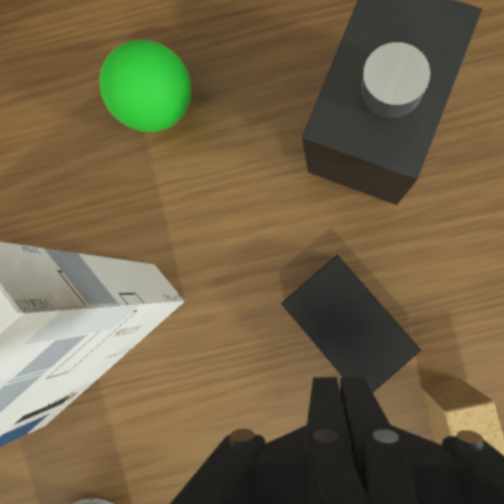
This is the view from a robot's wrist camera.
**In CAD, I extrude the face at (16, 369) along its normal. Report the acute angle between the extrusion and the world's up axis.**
~90°.

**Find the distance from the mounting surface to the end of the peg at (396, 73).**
~16 mm.

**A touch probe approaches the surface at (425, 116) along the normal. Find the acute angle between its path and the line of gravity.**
~0°.

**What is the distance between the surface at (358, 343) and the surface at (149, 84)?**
~180 mm.

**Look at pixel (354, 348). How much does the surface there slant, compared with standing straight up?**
~90°.

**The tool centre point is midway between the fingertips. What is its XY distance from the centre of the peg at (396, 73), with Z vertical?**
~129 mm.

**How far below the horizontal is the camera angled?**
~79°.

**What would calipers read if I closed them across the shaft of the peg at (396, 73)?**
~29 mm.

